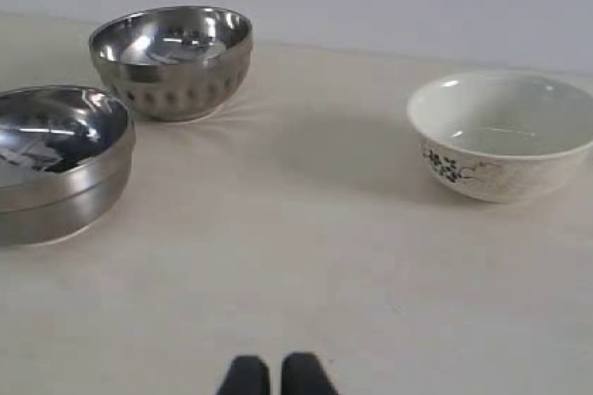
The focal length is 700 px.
the plain steel bowl near (179,77) how wide
(Unit: cm) Answer: Roughly 12.1 cm
What's the spatial distance between the white bowl near (505,136) and the plain steel bowl near (179,77) in cm? Answer: Roughly 24.9 cm
what is distance of the white bowl near (505,136) to the camera
(Unit: cm) Answer: Roughly 51.5 cm
